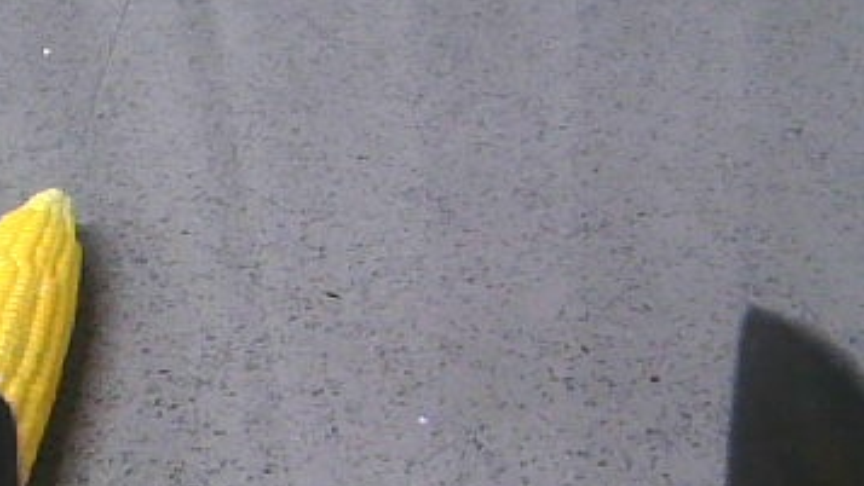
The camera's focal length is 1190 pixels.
the corn ahead of fingertips along the tool axis:
0.254 m
required lateral move for the corn:
left
